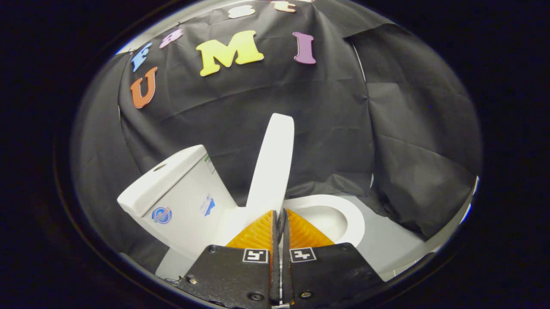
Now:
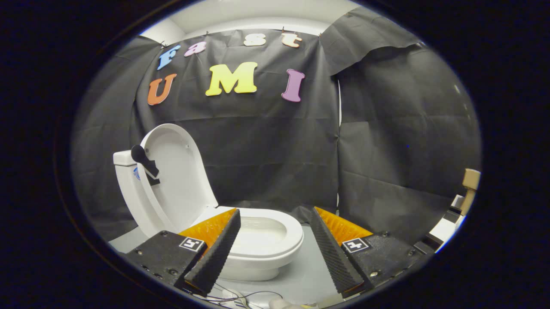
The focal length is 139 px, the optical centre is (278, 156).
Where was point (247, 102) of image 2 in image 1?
[256, 72]
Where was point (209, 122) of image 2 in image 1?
[216, 104]
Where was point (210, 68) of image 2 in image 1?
[197, 48]
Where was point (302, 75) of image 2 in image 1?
[311, 37]
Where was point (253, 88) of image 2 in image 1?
[259, 56]
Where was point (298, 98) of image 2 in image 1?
[313, 60]
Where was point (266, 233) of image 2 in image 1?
[323, 219]
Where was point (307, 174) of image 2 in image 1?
[338, 140]
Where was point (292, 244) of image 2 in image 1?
[362, 231]
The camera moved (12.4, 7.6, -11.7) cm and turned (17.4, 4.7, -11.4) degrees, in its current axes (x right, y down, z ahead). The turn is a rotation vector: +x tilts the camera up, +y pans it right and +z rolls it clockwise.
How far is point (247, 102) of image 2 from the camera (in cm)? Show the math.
Match in image 1: (256, 72)
Lens distortion: too large to triangulate
Depth: about 91.5 cm
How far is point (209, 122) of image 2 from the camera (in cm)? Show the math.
Match in image 1: (216, 104)
Lens distortion: too large to triangulate
Depth: about 90.4 cm
